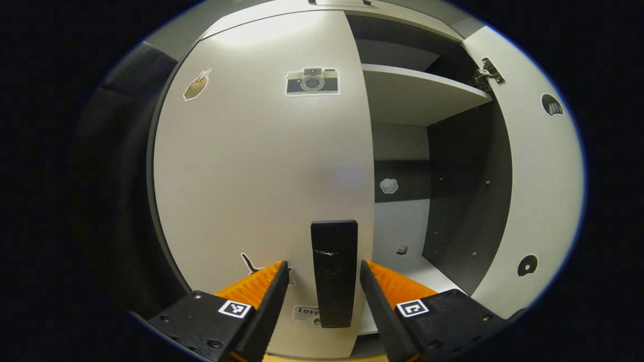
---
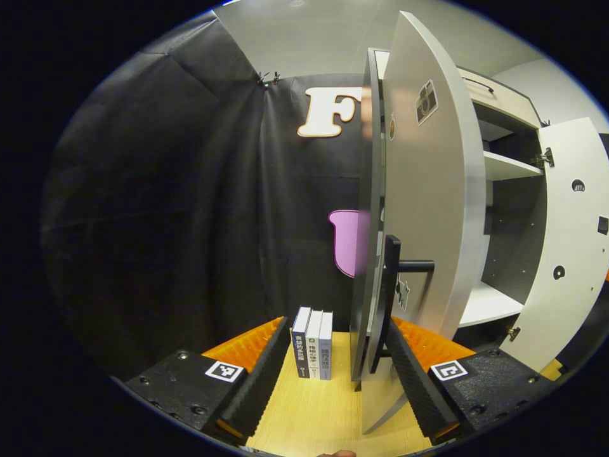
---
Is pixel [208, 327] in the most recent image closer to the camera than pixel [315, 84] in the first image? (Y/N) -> N
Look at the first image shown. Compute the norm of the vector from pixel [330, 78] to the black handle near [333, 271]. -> 15.9 centimetres
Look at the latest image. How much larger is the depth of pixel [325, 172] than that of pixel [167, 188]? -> 30.4 centimetres
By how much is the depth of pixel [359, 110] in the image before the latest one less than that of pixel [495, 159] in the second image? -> 11.5 centimetres
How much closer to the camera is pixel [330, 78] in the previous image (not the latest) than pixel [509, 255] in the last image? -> 24.0 centimetres
